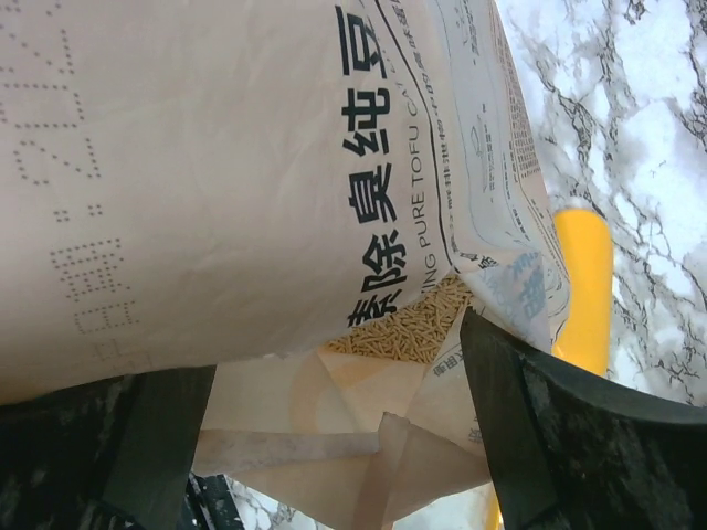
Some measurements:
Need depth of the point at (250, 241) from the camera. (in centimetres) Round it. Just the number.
7

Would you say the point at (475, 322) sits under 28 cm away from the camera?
yes

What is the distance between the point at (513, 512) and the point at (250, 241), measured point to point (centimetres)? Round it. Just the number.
9

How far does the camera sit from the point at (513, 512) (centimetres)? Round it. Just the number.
10

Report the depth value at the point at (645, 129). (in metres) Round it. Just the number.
0.26

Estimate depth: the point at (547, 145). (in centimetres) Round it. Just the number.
27

